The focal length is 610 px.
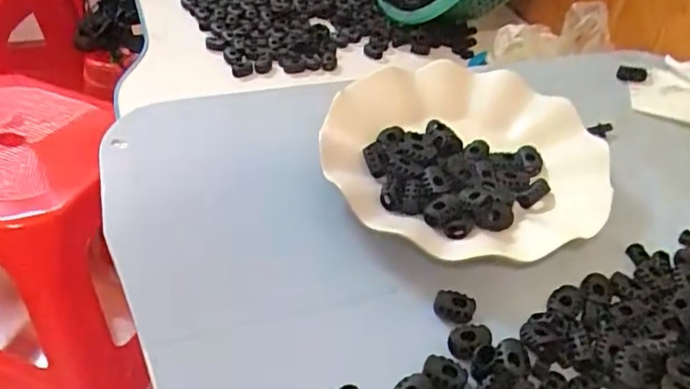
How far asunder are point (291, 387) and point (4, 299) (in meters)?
1.093

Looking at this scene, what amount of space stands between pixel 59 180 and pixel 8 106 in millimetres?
198

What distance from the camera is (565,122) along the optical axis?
16.48 inches

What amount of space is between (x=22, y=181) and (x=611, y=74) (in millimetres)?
696

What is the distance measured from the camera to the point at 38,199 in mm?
752

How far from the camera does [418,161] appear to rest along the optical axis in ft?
1.244

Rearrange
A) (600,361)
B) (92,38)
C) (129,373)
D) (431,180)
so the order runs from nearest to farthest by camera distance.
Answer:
(600,361)
(431,180)
(129,373)
(92,38)

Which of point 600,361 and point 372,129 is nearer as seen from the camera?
point 600,361

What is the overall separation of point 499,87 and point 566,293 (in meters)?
0.169

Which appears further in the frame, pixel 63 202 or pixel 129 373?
pixel 129 373

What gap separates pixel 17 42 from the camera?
1457 millimetres

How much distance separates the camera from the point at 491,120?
0.438 m

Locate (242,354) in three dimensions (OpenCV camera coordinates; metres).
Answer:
(-0.094, 0.146, 0.559)

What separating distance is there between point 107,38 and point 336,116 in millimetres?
800

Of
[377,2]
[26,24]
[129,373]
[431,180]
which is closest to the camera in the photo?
[431,180]

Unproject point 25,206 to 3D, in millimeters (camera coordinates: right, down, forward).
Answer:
(-389, 14, 742)

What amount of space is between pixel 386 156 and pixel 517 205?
8.7 centimetres

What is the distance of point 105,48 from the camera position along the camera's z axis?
1.074 metres

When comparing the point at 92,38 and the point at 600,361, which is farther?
the point at 92,38

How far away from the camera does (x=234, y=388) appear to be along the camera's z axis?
56.2cm

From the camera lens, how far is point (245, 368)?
1.828 ft

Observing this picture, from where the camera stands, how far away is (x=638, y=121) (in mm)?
474

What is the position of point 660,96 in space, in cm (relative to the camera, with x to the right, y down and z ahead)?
(25.5, -7.9, 49.2)
